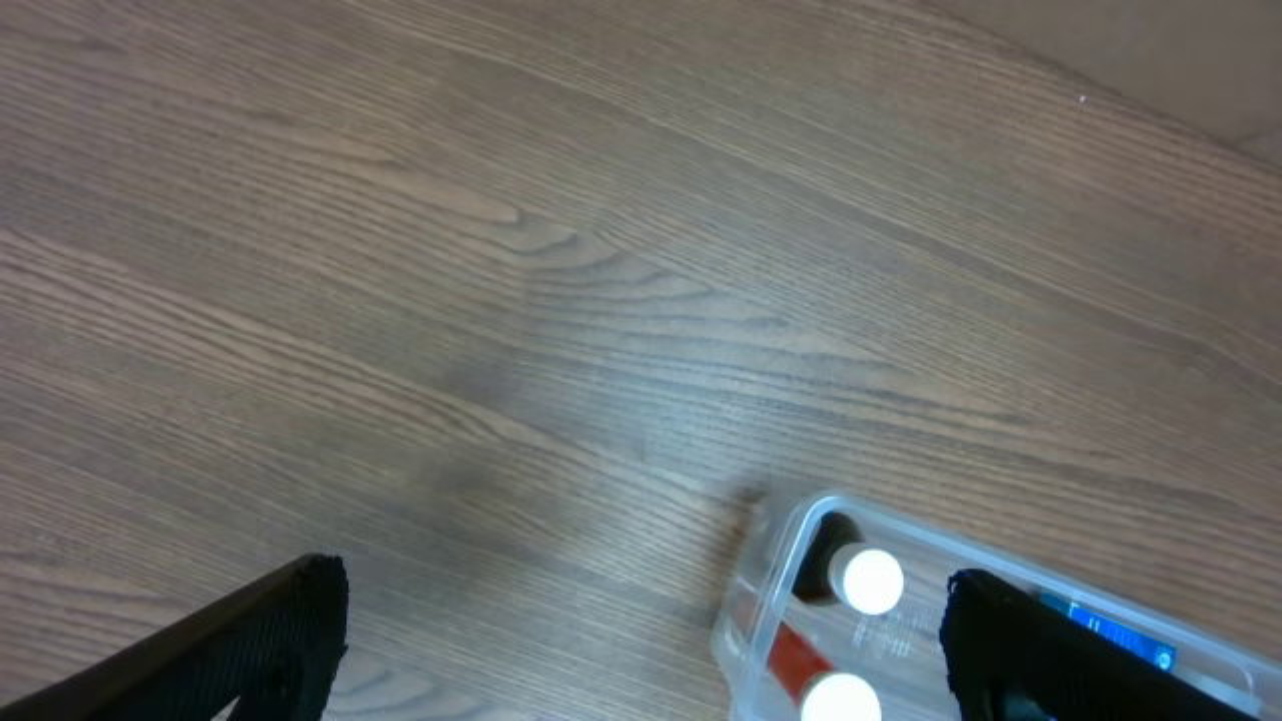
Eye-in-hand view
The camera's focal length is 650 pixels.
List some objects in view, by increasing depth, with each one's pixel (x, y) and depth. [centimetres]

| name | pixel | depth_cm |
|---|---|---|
| bottle with white cap | [838, 565] | 31.1 |
| clear plastic container | [898, 653] | 42.1 |

